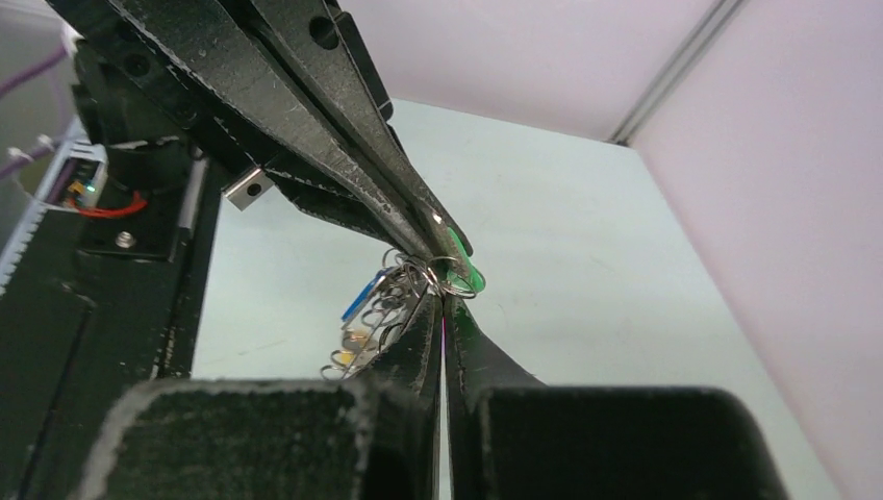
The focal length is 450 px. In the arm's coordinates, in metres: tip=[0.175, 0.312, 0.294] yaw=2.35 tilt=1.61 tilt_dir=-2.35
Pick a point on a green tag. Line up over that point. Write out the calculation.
Green tag: pixel (458, 281)
Where the gripper would land: (324, 498)
Gap right in the image ≈ 0.001 m
Gap up in the image ≈ 0.003 m
Image right, in the arm's axes = (cos(yaw), sin(yaw)) = (cos(2.35), sin(2.35)) = (-0.703, 0.711)
Image up, in the arm's axes = (-sin(yaw), cos(yaw)) = (-0.711, -0.703)
Move = gap right · image right + gap up · image up = 0.001 · (-0.703, 0.711) + 0.003 · (-0.711, -0.703) = (-0.003, -0.001) m
New position = tip + move = (0.175, 0.312) + (-0.003, -0.001) = (0.172, 0.311) m
Distance to move = √((-0.003)² + (-0.001)²) = 0.003 m
Already lined up (within 0.02 m)? 0.003 < 0.02, so yes
